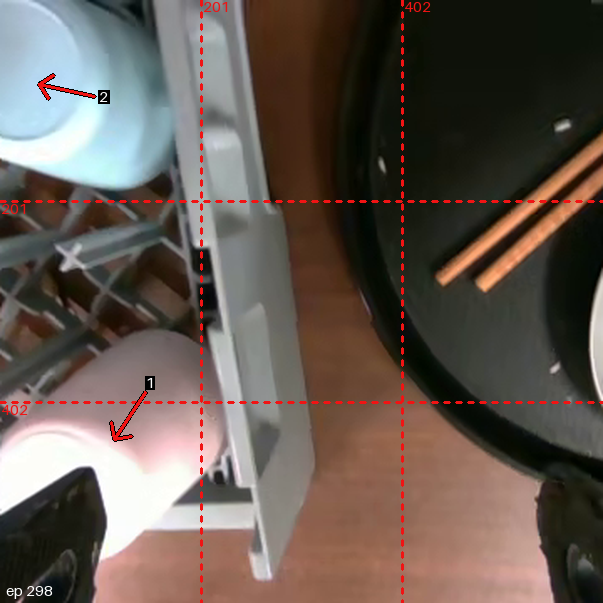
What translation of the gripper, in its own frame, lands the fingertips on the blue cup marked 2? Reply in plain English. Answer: Using the gripper's own axes, the move from the fingertips to the blue cup marked 2 is 9.1 cm left, 5.9 cm up and 11.4 cm forward.
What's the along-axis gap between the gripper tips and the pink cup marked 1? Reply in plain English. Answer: For the fingertips to be even with the pink cup marked 1, the arm must advance 7.5 cm.
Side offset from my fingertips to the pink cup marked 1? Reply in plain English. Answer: The arm's lateral step to align the jaws with the pink cup marked 1 is 7.1 cm left.
